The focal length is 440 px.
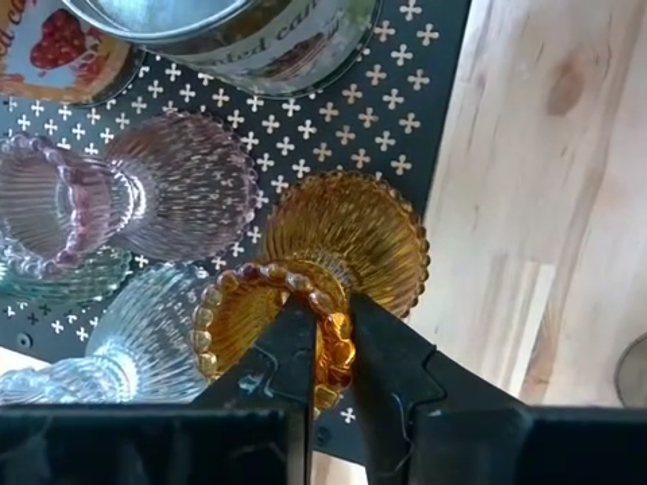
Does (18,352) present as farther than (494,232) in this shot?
No

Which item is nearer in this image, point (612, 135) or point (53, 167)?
point (53, 167)

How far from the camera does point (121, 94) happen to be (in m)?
0.196

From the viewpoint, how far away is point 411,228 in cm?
14.3

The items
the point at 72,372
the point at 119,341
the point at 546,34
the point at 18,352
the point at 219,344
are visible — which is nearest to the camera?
the point at 219,344

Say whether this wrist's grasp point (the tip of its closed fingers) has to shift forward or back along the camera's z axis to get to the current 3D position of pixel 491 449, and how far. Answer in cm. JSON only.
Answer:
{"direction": "back", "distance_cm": 6.4}

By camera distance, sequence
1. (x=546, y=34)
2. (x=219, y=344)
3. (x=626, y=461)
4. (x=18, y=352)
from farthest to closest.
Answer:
(x=546, y=34) > (x=18, y=352) > (x=219, y=344) > (x=626, y=461)

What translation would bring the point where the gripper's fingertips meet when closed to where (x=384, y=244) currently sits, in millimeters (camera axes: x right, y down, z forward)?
(17, -20, 27)

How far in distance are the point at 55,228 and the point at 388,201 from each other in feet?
0.340

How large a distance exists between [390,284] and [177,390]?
98mm

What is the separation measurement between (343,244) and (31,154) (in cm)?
9.3

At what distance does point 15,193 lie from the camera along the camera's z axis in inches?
4.72

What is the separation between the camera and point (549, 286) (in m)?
0.300

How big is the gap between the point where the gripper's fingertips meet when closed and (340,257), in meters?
0.025

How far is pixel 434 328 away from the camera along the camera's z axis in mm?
321

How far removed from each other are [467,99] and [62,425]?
30.4 cm

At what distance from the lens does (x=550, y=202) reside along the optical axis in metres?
0.293

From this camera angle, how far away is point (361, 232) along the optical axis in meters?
0.137

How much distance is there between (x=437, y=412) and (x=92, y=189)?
0.114 m

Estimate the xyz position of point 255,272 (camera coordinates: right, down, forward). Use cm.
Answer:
(-1.6, 0.7, 10.2)

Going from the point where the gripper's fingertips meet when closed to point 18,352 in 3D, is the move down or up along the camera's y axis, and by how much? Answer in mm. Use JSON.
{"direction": "down", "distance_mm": 43}

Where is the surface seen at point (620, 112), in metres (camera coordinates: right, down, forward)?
(0.179, -0.079, 0.277)

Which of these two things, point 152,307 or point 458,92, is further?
point 458,92

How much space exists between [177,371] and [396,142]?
12.6 centimetres

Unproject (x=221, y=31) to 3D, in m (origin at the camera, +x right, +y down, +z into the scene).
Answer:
(-0.023, -0.047, 0.095)

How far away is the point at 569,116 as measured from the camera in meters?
0.283

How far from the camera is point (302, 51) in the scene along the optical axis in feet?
0.423
